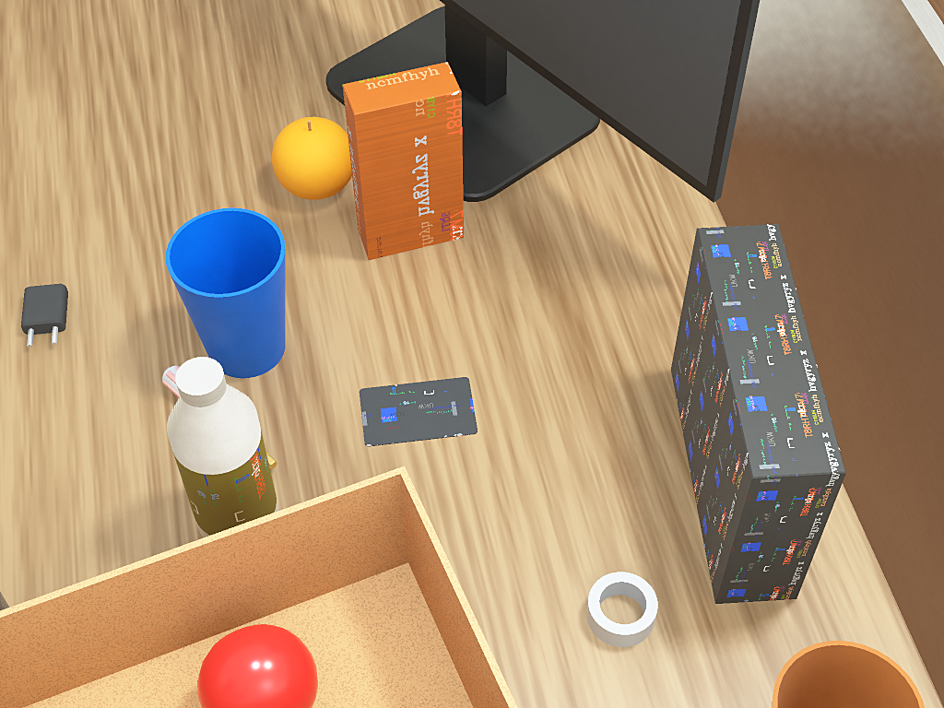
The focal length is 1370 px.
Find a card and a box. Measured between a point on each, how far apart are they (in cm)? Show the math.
Card: at (418, 411), depth ≈ 104.8 cm
Box: at (407, 159), depth ≈ 106.5 cm
Gap in the image plane ≈ 19.6 cm
Depth gap = 106.5 − 104.8 = 1.7 cm
Straight-line distance = √(gap in the image plane² + depth gap²) = √(19.6² + 1.7²) = 19.7 cm
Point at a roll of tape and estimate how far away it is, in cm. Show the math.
Position in the image: (625, 588)
Opposite edges: (616, 645), (628, 572)
Span in the image = √((628 − 616)² + (645 − 572)²) = 74 px
Actual span ≈ 5.1 cm
Depth = focal length × actual span / span in the image = 1370 × 5.1 / 74 = 94.4 cm
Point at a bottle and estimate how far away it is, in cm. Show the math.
Position in the image: (218, 449)
Opposite edges: (174, 455), (260, 428)
Span in the image = √((260 − 174)² + (455 − 428)²) = 90 px
Actual span ≈ 5.8 cm
Depth = focal length × actual span / span in the image = 1370 × 5.8 / 90 = 88.3 cm
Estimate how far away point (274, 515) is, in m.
0.856
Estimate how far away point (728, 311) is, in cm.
89.6
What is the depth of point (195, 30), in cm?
132.3
